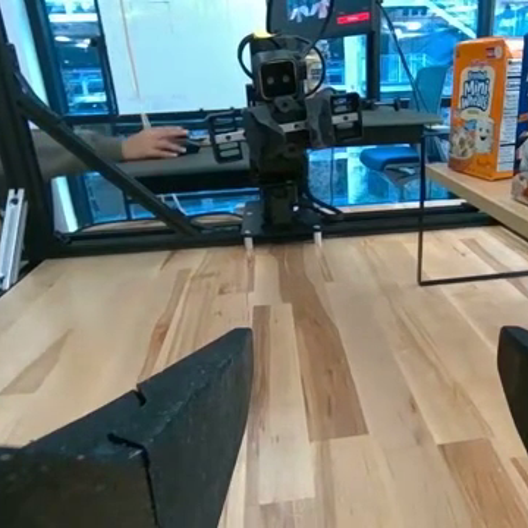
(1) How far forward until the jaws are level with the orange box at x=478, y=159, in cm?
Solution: 37 cm
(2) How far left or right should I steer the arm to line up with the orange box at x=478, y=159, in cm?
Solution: Right: 13 cm
